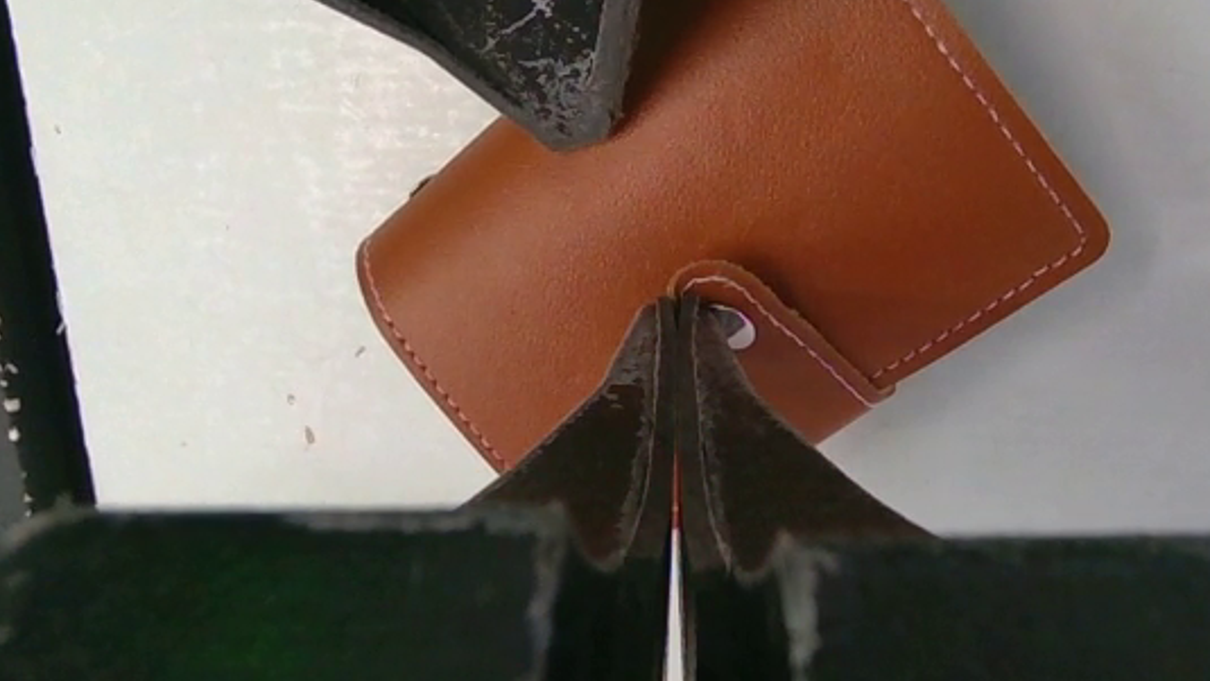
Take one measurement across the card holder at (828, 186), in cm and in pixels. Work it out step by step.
True size ≈ 10.2 cm
Opposite edges: (461, 430), (972, 45)
Apparent size = sqrt((972 - 461)^2 + (430 - 45)^2) = 640 px
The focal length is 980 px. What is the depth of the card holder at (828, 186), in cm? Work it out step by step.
Distance = focal length * true size / apparent size = 980 * 10.2 / 640 = 15.6 cm
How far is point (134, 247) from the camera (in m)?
0.199
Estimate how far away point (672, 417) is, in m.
0.099
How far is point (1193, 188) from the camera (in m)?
0.162
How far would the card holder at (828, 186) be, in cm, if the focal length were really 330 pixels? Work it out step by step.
Distance = focal length * true size / apparent size = 330 * 10.2 / 640 = 5.3 cm
